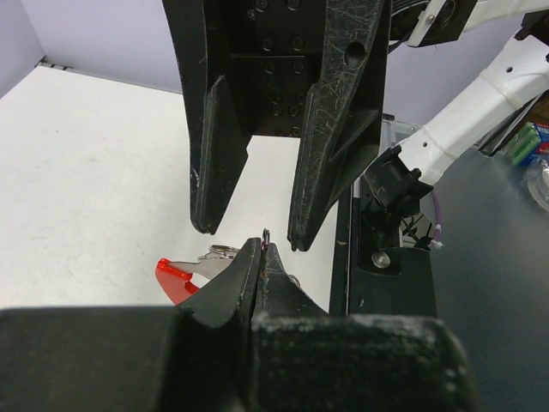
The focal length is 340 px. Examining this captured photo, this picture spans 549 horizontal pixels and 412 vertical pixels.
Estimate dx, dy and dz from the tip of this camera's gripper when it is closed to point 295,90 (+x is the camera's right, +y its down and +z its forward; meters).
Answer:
(0.016, -0.074, 0.013)

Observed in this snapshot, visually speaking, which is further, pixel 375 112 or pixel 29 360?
pixel 375 112

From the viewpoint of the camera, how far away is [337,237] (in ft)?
1.876

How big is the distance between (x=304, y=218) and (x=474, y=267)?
1.780ft

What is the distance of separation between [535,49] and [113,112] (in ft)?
2.260

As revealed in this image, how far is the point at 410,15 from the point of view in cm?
21.4

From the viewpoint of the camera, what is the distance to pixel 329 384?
1.16 inches

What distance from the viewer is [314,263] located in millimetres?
535

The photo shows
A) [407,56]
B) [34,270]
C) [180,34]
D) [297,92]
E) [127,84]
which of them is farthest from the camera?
[127,84]

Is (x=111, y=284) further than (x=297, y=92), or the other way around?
(x=111, y=284)

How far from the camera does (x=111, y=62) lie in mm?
767

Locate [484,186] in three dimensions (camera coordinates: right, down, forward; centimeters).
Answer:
(42.9, -4.7, 67.7)

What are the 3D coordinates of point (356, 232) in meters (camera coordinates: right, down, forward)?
(0.143, 0.038, 0.577)

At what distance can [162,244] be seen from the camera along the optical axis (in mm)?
525

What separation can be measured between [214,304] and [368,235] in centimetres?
51.8

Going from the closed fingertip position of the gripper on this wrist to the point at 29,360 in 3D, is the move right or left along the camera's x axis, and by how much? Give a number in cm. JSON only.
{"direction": "left", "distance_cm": 1.7}

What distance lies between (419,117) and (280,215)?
0.425m

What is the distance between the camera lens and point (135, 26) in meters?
0.692

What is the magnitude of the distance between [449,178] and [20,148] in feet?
2.689

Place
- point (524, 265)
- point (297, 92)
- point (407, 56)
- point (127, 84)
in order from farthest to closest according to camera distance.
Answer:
point (127, 84) → point (407, 56) → point (524, 265) → point (297, 92)

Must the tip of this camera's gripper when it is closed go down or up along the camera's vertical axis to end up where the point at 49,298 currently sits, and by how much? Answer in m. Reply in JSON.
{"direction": "down", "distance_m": 0.104}

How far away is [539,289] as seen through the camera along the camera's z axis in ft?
1.808

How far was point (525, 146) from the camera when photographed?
692 mm

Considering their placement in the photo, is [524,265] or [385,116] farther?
[385,116]

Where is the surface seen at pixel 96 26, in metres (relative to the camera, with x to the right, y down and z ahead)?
(-0.373, -0.388, 0.705)

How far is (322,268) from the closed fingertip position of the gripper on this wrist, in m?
0.398

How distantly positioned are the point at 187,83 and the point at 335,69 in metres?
0.063
